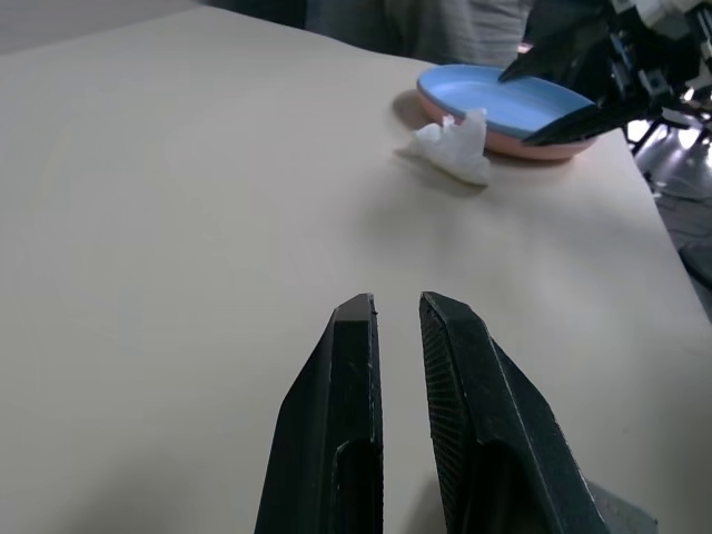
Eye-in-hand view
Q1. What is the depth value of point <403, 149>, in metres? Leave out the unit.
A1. 0.363

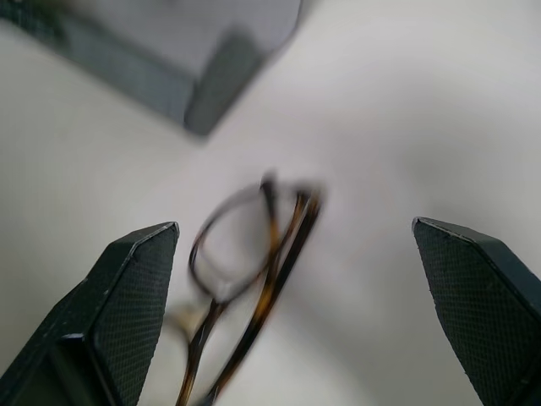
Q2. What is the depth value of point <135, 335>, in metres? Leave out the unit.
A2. 0.071

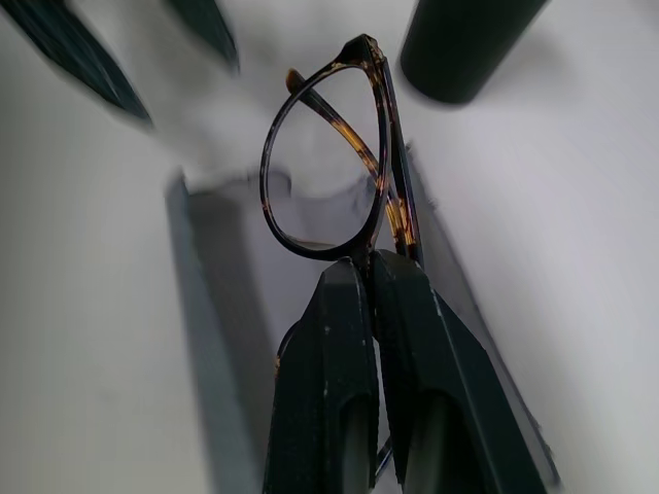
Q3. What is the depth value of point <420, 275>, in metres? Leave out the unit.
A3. 0.078

